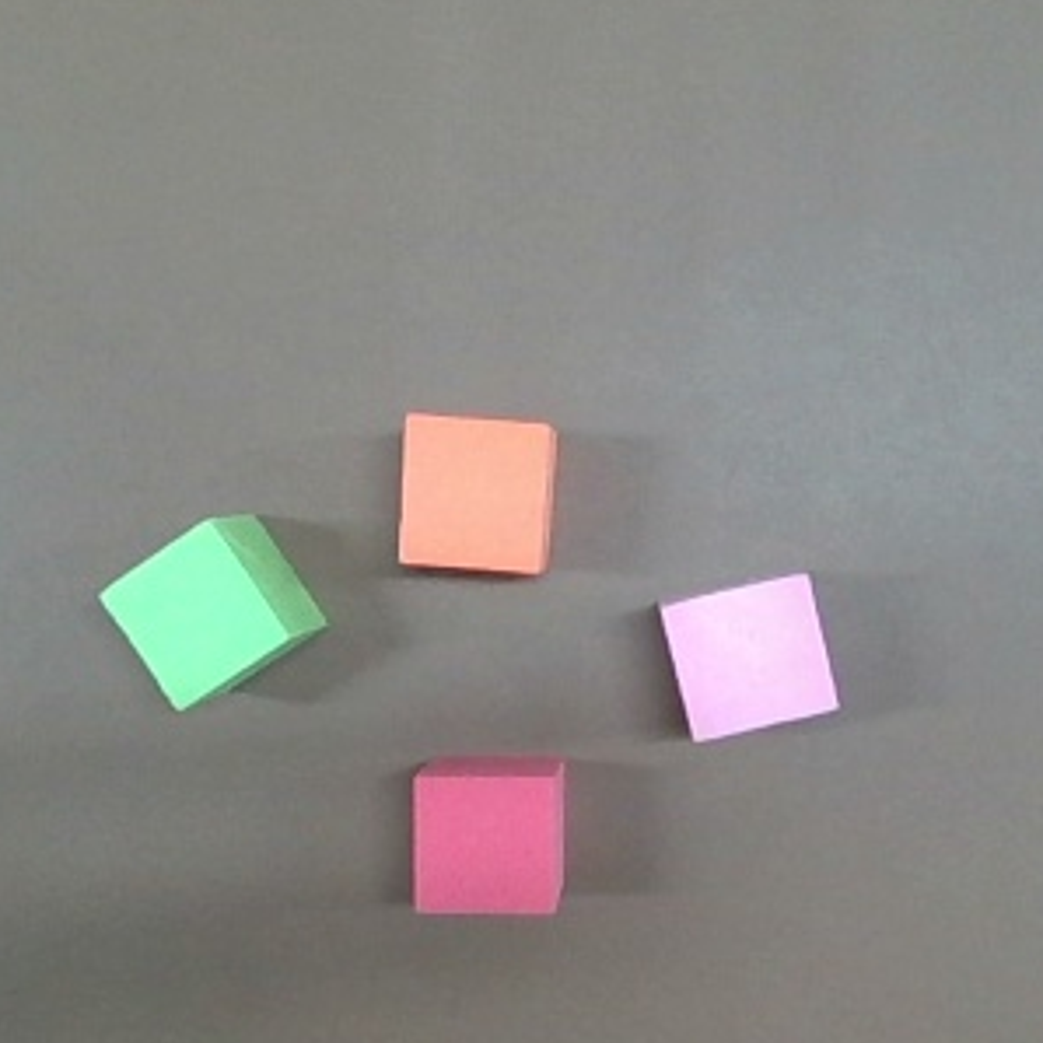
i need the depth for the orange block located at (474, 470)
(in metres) Estimated at 0.560 metres.
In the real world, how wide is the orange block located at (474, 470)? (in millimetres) 61 millimetres wide.
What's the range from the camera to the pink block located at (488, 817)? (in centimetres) Depth: 57.5 centimetres.
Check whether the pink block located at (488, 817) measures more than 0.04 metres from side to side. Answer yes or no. yes
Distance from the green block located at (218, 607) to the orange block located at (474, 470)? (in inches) Somewhere around 4.7 inches.
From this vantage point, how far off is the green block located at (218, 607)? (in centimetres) 56.2 centimetres from the camera.
